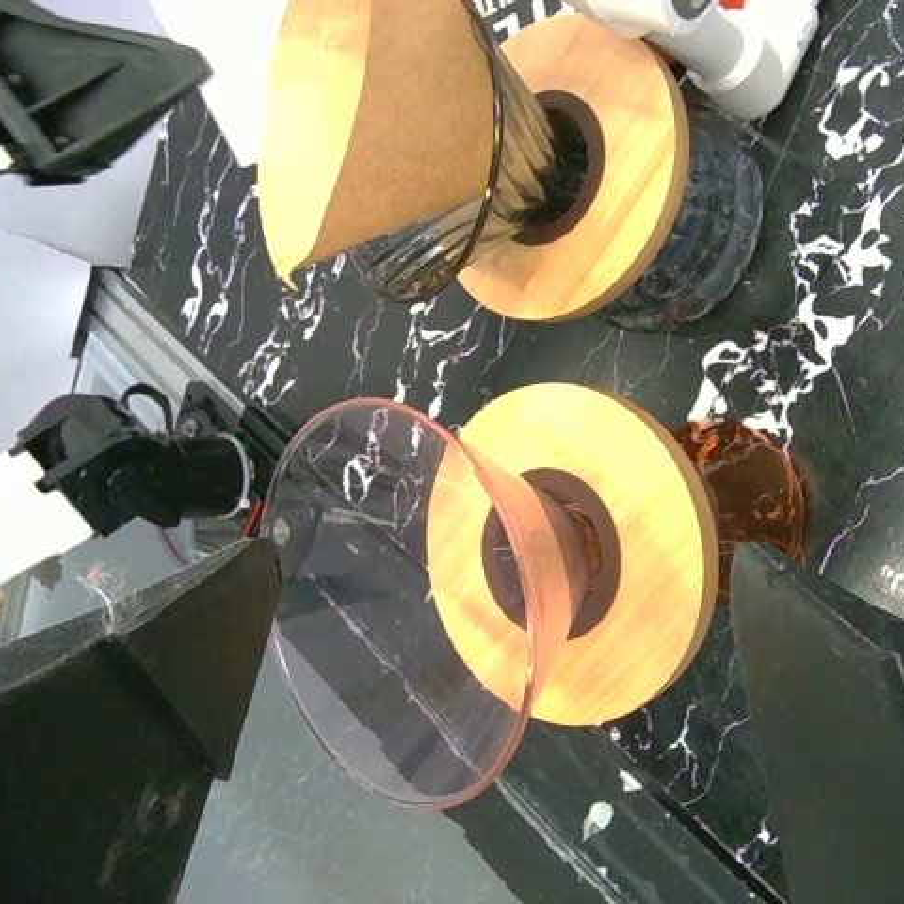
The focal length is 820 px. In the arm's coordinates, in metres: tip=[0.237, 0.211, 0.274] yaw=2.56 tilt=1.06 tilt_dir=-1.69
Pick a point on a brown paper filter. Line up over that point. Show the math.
Brown paper filter: at (381, 104)
Going straight down, the gripper lands at: (887, 510)
Gap right in the image ≈ -0.079 m
Gap up in the image ≈ 0.122 m
Image right, in the arm's axes = (cos(yaw), sin(yaw)) = (cos(2.56), sin(2.56)) = (-0.836, 0.549)
Image up, in the arm's axes = (-sin(yaw), cos(yaw)) = (-0.549, -0.836)
Move = gap right × image right + gap up × image up = -0.079 × (-0.836, 0.549) + 0.122 × (-0.549, -0.836) = (-0.001, -0.145) m
Target = tip + move = (0.237, 0.211) + (-0.001, -0.145) = (0.236, 0.066) m
Length of the move = √((-0.001)² + (-0.145)²) = 0.145 m
Lined up to begin with (within 0.02 m)? 0.145 ≥ 0.02, so no
